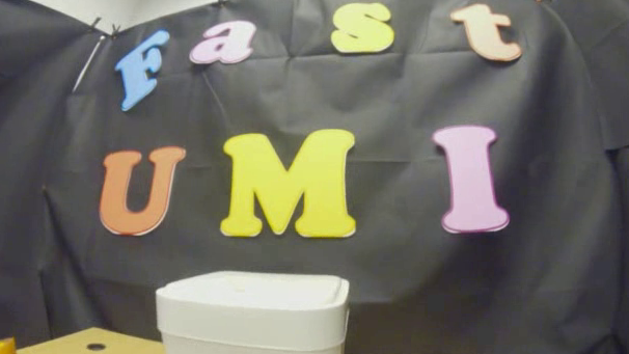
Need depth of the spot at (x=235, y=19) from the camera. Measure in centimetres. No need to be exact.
108 cm
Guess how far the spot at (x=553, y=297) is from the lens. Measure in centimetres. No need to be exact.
61 cm
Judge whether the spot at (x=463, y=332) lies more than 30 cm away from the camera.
Yep
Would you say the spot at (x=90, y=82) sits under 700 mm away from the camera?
Nope
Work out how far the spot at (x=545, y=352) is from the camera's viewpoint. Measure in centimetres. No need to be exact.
57 cm
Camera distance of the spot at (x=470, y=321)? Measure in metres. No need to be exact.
0.67 m
